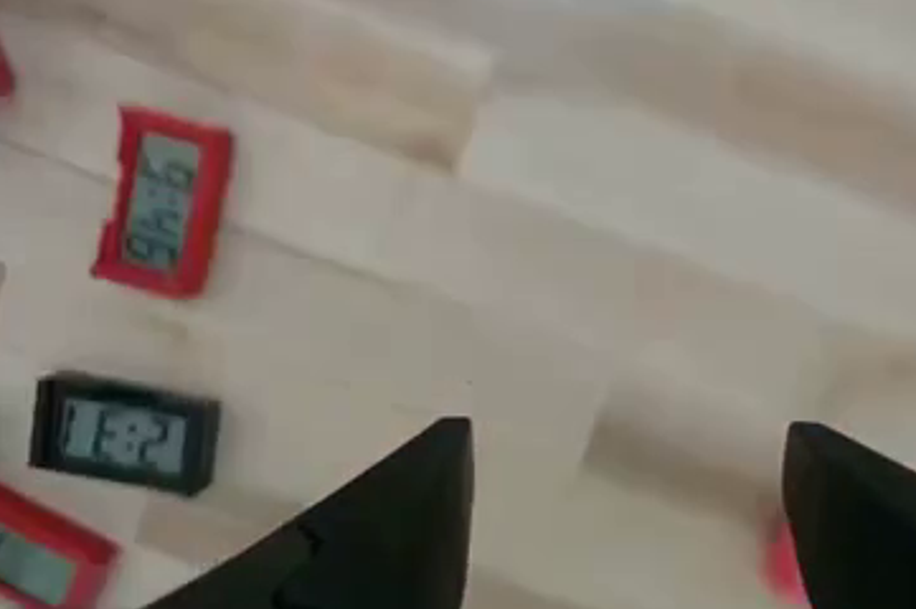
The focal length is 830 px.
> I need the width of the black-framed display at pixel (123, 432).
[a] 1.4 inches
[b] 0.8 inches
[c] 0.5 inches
[a] 1.4 inches
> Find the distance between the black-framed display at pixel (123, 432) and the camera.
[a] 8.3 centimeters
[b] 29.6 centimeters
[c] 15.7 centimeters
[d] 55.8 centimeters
[b] 29.6 centimeters
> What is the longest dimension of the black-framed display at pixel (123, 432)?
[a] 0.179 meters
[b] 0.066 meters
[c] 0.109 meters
[b] 0.066 meters
